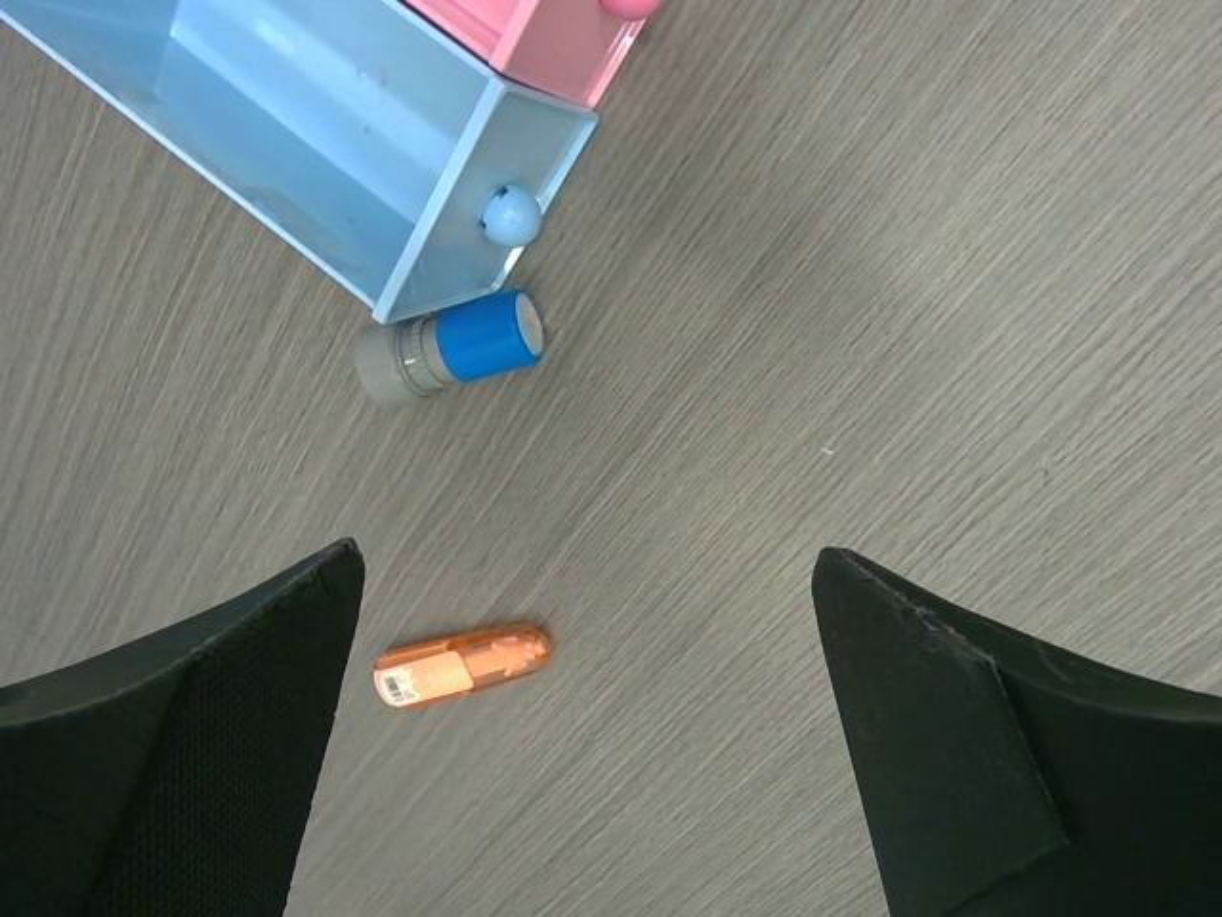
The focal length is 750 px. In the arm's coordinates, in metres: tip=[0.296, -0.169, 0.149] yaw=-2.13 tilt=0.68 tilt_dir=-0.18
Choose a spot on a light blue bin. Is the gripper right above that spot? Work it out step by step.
Light blue bin: at (337, 115)
Where the gripper would land: (706, 425)
Offset right in the picture ≈ -0.140 m
Offset up in the picture ≈ 0.111 m
Picture right, in the arm's axes = (cos(yaw), sin(yaw)) = (cos(-2.13), sin(-2.13)) = (-0.531, -0.848)
Picture up, in the arm's axes = (-sin(yaw), cos(yaw)) = (0.848, -0.531)
Move = offset right * picture right + offset up * picture up = -0.140 * (-0.531, -0.848) + 0.111 * (0.848, -0.531) = (0.168, 0.060) m
New position = tip + move = (0.296, -0.169) + (0.168, 0.060) = (0.464, -0.109) m
Length of the move = sqrt(0.168^2 + 0.060^2) = 0.178 m
Lined up (within 0.02 m)? 0.178 >= 0.02, so no
